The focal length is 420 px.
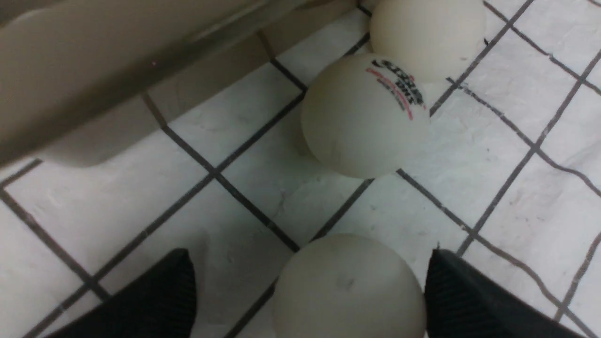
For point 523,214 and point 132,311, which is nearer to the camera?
point 132,311

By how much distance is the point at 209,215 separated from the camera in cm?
13.7

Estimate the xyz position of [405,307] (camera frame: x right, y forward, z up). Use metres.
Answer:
(0.025, 0.104, -0.033)

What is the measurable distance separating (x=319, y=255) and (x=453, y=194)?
7.2 cm

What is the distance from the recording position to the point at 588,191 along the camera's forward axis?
168 millimetres

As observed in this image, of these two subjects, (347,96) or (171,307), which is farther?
(347,96)

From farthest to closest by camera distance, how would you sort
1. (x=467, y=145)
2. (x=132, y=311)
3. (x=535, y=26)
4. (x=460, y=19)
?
(x=535, y=26)
(x=467, y=145)
(x=460, y=19)
(x=132, y=311)

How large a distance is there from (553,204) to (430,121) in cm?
5.6

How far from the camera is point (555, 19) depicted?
0.201m

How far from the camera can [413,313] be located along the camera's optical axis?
105 millimetres

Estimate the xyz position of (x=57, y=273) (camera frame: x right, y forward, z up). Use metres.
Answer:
(-0.070, 0.123, -0.029)

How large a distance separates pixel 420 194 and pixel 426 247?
1.9 cm

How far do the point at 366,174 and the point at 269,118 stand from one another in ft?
0.142

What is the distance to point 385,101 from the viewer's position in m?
0.120

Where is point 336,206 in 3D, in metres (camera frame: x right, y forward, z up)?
(0.012, 0.146, -0.011)

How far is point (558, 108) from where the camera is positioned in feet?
0.593

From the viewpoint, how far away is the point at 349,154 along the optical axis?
128 millimetres

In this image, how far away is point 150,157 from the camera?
140 mm

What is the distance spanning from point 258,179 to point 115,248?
4.9 cm

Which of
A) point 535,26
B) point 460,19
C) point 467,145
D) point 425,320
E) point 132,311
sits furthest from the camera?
point 535,26

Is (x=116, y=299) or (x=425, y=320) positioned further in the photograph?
(x=425, y=320)

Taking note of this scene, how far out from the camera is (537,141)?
0.565 feet

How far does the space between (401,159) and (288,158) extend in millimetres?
40
